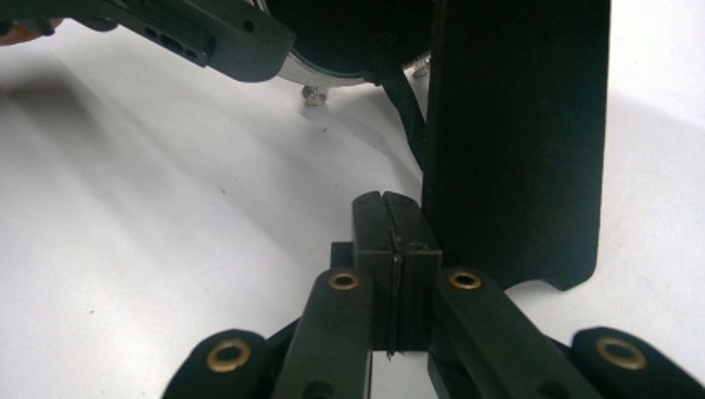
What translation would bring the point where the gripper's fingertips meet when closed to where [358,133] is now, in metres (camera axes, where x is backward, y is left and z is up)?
(-0.050, 0.006, 0.036)

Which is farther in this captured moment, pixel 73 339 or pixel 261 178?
pixel 261 178

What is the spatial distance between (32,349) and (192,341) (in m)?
0.048

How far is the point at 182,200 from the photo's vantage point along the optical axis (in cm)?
14.2

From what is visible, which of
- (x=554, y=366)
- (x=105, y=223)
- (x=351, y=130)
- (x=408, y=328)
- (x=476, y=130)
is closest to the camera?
(x=554, y=366)

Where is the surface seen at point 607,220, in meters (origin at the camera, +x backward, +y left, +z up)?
(-0.139, -0.099, -0.008)

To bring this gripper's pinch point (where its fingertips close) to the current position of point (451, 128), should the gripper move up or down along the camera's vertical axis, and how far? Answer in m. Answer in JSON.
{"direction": "up", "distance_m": 0.025}

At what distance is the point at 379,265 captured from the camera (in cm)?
7.2

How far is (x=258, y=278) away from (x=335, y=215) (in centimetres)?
3.6

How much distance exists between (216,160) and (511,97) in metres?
0.115

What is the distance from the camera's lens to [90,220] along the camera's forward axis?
0.136m

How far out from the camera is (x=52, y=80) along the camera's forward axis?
0.179 m

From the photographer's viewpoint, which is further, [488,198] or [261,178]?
[261,178]

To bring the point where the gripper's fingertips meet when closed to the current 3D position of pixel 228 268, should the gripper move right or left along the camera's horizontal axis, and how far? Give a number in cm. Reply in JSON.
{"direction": "left", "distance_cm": 5.2}

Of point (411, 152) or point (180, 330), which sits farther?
point (411, 152)

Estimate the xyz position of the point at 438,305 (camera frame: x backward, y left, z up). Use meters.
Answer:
(-0.065, -0.016, -0.019)

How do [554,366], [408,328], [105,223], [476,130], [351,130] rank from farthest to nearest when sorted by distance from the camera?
1. [351,130]
2. [105,223]
3. [476,130]
4. [408,328]
5. [554,366]

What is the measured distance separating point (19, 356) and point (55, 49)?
0.164m

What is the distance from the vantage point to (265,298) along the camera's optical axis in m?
0.121

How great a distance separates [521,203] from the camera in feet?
0.356

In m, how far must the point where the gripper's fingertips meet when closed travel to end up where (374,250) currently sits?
0.041

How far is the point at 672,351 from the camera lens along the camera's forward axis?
11.3 cm

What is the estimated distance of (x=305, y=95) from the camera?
0.174 metres

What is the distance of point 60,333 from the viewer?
0.371ft

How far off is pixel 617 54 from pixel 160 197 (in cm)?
24.0

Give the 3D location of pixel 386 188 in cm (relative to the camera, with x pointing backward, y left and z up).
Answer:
(-14.6, -1.4, 0.4)

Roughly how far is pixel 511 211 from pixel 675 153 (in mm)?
116
